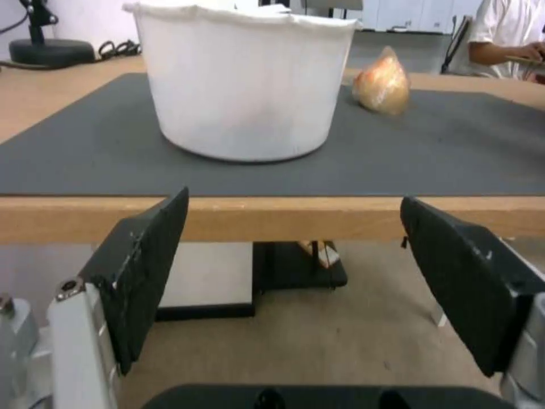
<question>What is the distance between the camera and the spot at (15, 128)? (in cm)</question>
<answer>29.8</answer>
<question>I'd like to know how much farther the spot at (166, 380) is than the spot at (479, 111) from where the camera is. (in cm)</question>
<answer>45.9</answer>
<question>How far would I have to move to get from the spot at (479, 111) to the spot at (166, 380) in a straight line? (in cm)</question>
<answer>106.5</answer>
